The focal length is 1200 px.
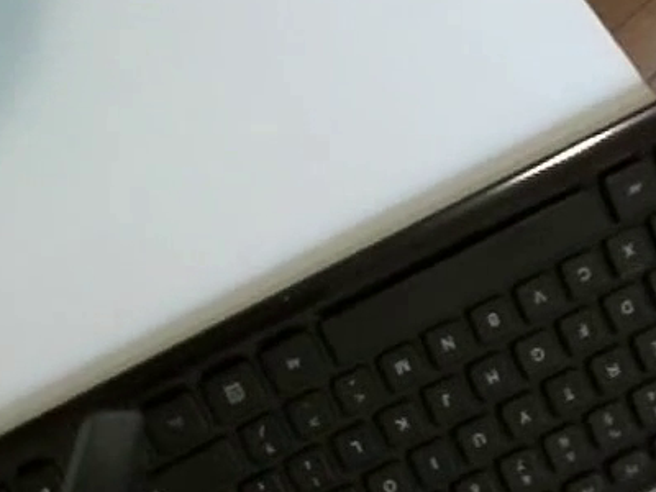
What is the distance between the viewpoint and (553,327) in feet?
1.482

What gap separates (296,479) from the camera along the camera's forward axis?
43.6 centimetres

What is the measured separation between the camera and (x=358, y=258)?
0.439 meters

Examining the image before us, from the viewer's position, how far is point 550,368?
45.4cm

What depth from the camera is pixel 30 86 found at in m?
0.417

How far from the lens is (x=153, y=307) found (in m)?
0.436

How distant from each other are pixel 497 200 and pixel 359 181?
0.165 ft

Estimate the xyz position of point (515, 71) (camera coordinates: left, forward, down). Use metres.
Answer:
(-0.067, 0.452, -0.063)

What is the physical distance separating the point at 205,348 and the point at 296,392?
3.7 centimetres

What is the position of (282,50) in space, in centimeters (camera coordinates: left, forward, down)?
(1.7, 43.4, -6.9)

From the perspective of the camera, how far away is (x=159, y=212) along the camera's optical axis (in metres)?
0.432

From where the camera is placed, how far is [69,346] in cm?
43.1

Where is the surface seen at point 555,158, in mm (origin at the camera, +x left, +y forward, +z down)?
(-82, 449, -31)

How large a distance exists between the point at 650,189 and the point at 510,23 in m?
0.078

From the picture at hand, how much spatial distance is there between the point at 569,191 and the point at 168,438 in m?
0.171

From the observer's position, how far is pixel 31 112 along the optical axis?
41.8 cm
